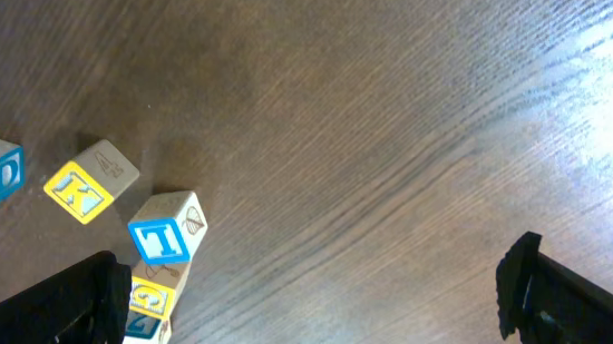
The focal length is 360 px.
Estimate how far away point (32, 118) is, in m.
0.217
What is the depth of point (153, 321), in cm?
25.6
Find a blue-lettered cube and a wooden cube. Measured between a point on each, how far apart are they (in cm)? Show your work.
Blue-lettered cube: pixel (167, 226), depth: about 20.0 cm
Wooden cube: pixel (90, 182), depth: about 19.2 cm
Offset across the image: about 4.6 cm
Depth offset = 20.0 - 19.2 = 0.8 cm
Distance = sqrt(offset across the image^2 + depth offset^2) = sqrt(4.6^2 + 0.8^2) = 4.7 cm
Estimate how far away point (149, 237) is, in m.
0.204
